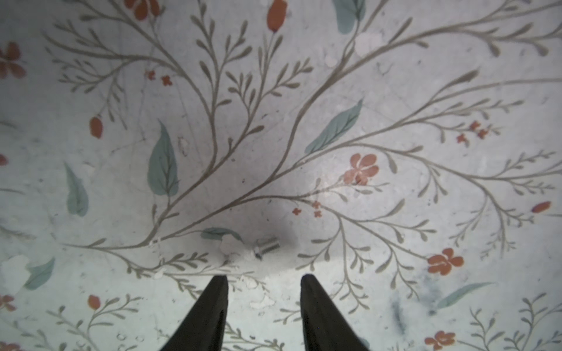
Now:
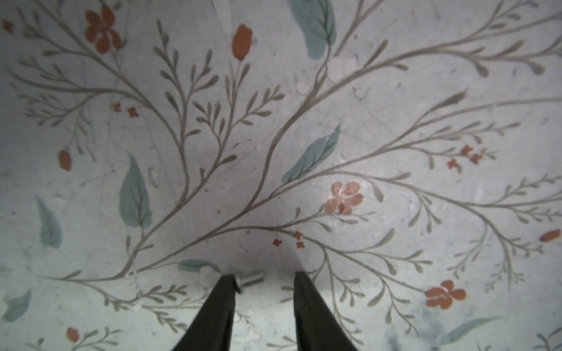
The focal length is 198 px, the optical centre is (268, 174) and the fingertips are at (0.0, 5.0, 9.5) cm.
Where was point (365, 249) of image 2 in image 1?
[377, 218]
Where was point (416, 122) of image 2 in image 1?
[432, 98]
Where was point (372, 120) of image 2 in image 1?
[392, 94]
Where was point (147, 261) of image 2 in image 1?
[172, 229]
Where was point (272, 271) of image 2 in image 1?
[289, 239]
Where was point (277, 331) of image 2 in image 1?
[290, 296]
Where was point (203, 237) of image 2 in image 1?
[227, 205]
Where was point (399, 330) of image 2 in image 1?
[402, 295]
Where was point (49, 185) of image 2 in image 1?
[79, 152]
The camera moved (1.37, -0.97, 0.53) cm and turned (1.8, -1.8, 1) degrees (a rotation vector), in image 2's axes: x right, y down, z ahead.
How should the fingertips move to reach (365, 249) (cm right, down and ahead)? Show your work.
In image 1: (377, 218)
Lens distortion: small, but non-square pixels can throw off triangulation
Depth ~ 9.3 cm
Right of the camera ~ 4.6 cm
Down from the camera ~ 3.3 cm
Offset = (right, down, depth) - fingertips = (4.6, 3.3, 9.3) - (0.0, 5.0, 9.5) = (4.6, -1.7, -0.2) cm
Between the fingers? maybe
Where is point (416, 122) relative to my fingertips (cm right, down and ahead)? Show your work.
In image 1: (432, 98)
Lens distortion: small
Corrected for the turn = (432, 98) rotated by (-1.8, 1.8, -1) degrees = (439, 100)
Shift in x = 439 - 416 = 23 px
Pixels from centre = 439 - 268 = 171 px
Depth = (focal length * move right - pixels from centre * move ahead) / shift = (198 * 1.37 - 171 * 0.53) / 23 = (271.26 - 90.63) / 23 = 180.63 / 23 = 7.9 cm
Right of the camera ~ 6.0 cm
Down from the camera ~ -1.9 cm
Offset = (right, down, depth) - fingertips = (6.0, -1.9, 7.9) - (0.0, 5.0, 9.5) = (6.0, -6.9, -1.6) cm
Between the fingers? no
